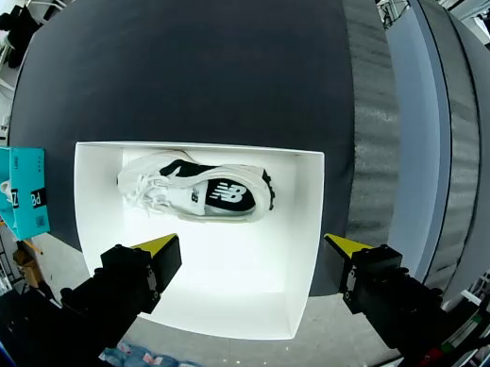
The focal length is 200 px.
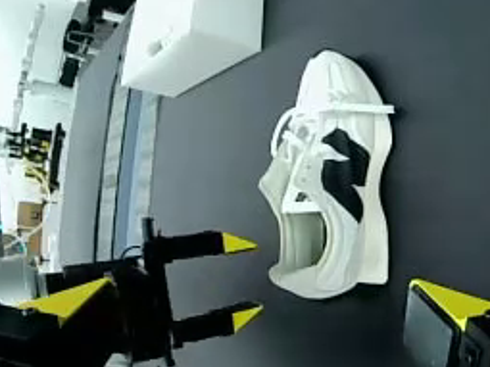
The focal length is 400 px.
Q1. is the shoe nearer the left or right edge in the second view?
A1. right

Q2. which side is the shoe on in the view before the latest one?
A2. left

